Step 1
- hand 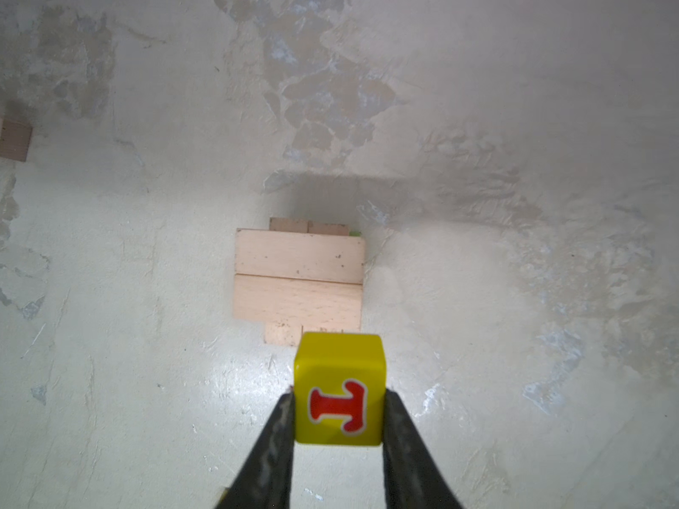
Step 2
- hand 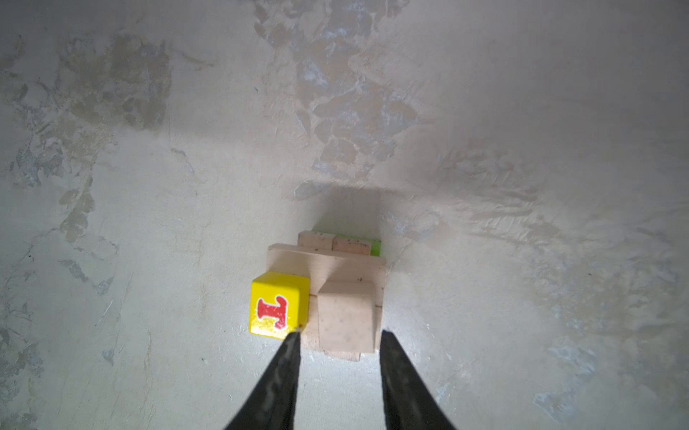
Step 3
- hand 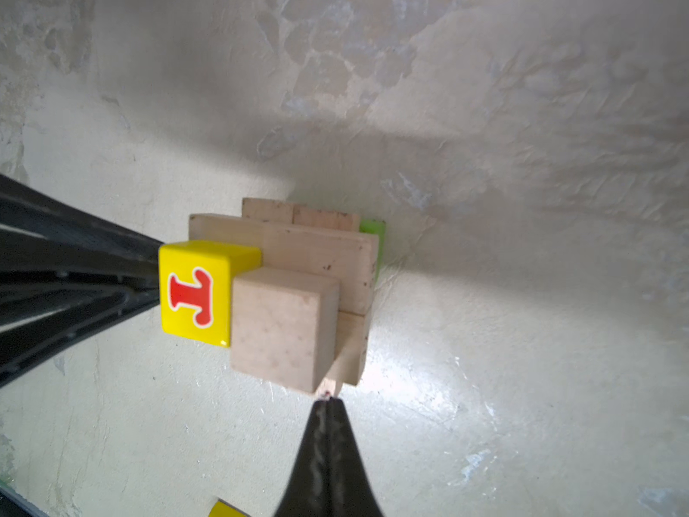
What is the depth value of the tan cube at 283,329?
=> ~8.5 cm
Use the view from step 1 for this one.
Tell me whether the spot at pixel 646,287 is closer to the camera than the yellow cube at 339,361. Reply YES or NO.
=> NO
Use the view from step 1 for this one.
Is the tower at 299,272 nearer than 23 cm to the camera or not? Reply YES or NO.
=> YES
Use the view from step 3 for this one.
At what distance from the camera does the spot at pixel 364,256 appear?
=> ~9.5 cm
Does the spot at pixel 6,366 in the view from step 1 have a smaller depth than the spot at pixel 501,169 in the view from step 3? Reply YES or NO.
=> NO
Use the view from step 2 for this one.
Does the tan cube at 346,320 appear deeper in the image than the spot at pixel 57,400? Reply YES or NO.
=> NO
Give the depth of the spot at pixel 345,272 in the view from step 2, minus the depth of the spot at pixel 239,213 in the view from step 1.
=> -7.7 cm
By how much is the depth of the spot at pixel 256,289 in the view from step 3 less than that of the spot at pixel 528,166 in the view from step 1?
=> 11.5 cm
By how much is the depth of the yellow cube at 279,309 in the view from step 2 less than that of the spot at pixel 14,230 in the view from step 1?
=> 11.3 cm
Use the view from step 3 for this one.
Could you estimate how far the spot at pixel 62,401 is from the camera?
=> ~25.3 cm
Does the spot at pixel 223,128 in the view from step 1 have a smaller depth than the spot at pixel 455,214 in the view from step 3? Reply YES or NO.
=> NO
